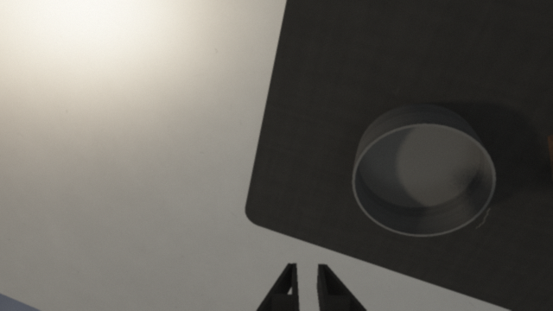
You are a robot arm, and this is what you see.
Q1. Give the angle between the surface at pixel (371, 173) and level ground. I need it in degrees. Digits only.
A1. 0

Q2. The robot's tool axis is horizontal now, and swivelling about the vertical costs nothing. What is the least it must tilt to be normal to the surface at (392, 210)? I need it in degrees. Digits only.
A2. 3

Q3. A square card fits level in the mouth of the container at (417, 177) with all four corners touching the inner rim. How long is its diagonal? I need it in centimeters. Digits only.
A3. 5.6

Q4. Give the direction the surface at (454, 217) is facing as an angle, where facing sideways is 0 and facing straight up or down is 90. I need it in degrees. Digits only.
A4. 1

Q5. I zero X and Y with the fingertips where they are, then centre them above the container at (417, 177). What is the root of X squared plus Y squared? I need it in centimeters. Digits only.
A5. 4.3

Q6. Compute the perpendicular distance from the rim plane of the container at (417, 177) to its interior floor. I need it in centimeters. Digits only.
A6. 2.1

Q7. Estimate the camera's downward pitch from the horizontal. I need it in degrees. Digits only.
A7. 58

